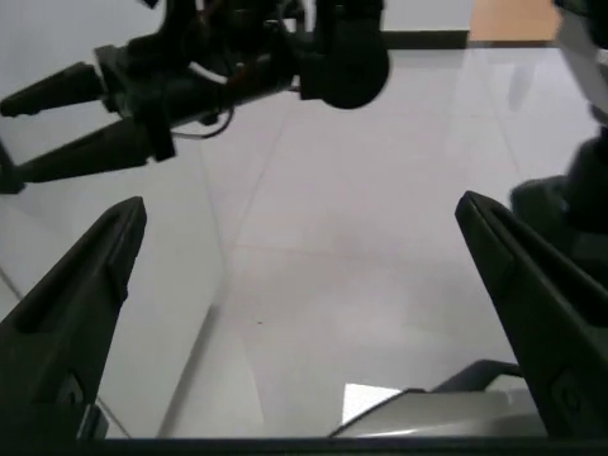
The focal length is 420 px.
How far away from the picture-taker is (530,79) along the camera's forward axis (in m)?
1.60

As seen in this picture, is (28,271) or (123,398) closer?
(28,271)

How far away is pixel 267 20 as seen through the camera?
27.9cm

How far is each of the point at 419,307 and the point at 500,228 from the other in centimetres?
83.4

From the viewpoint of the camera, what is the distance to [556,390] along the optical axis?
0.290 feet

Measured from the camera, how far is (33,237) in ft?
1.22

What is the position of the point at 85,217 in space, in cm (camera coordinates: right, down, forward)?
(-24.4, -1.2, 44.4)

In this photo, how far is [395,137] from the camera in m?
1.37

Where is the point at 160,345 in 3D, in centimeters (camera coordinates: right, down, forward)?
(-22.2, 18.1, 62.0)

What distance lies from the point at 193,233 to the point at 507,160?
3.212 feet

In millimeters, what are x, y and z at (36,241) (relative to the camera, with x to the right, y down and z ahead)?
(-256, 13, 375)

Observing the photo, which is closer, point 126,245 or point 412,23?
point 126,245

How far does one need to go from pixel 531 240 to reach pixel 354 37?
23.0 centimetres

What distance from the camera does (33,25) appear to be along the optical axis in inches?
14.34

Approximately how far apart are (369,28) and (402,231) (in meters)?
0.82

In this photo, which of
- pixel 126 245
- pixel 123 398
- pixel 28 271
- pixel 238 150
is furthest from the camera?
pixel 238 150

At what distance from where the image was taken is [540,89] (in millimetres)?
1545

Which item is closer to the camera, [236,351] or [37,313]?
[37,313]

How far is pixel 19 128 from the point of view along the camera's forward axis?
13.91 inches

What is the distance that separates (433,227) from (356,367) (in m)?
0.44

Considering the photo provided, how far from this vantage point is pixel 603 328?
0.269ft

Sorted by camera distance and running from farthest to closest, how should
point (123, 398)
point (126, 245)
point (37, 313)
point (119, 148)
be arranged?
1. point (123, 398)
2. point (119, 148)
3. point (126, 245)
4. point (37, 313)

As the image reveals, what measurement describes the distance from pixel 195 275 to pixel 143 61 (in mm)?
511
